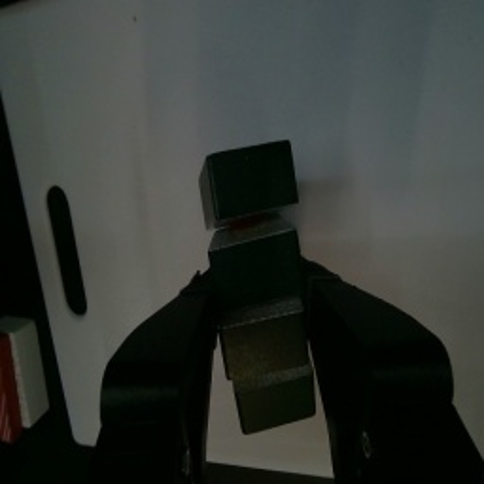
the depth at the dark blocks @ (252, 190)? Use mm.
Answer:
It's about 112 mm away.
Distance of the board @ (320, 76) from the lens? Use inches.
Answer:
About 6.6 in from the camera.
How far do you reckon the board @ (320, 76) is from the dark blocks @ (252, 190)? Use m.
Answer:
It's about 0.089 m.
